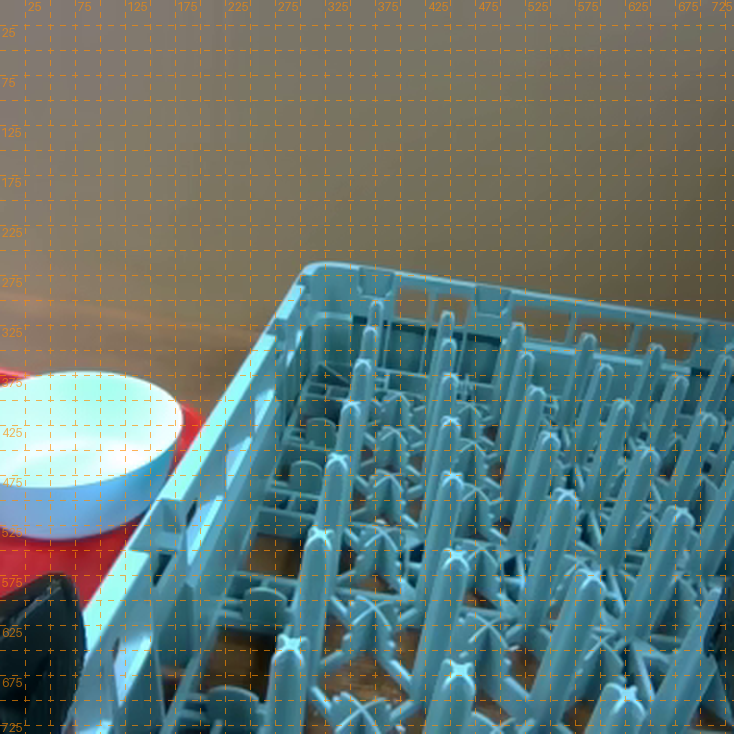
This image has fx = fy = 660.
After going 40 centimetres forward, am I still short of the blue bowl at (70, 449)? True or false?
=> false
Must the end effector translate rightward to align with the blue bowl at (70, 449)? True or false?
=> false
